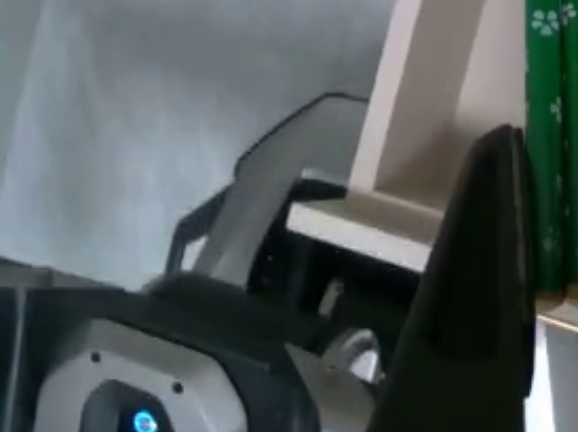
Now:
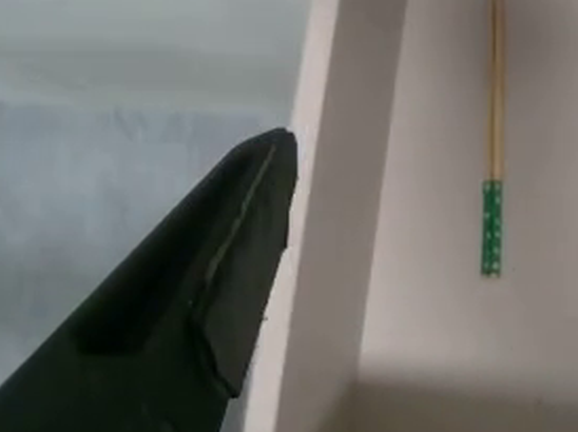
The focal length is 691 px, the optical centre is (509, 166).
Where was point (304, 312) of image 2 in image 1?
[419, 53]
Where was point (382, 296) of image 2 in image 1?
[484, 60]
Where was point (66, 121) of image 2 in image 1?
out of view
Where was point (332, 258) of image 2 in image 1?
[446, 13]
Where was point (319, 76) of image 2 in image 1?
out of view
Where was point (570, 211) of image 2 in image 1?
out of view
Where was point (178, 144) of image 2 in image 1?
out of view
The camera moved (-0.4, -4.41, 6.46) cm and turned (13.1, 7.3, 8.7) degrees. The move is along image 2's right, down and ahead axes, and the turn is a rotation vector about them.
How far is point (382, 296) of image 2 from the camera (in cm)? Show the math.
Same point in image 1: (484, 60)
Lens distortion: small
Without the rotation = (484, 60) rotated by (-13.1, -7.3, -8.7) degrees = (392, 230)
Parallax in y = 230 - 296 = -66 px
Pixels from centre = 230 - 166 = 64 px
Depth = (focal length · move down - pixels from centre · move ahead) / parallax = (691 · (-4.41) - 64 · 6.46) / (-66) = (-3047.31 - 413.44) / (-66) = -3460.75 / (-66) = 52.4 cm
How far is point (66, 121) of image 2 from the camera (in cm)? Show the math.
Same point in image 1: out of view, so can't triangulate
Depth by eye ≈ 95.4 cm
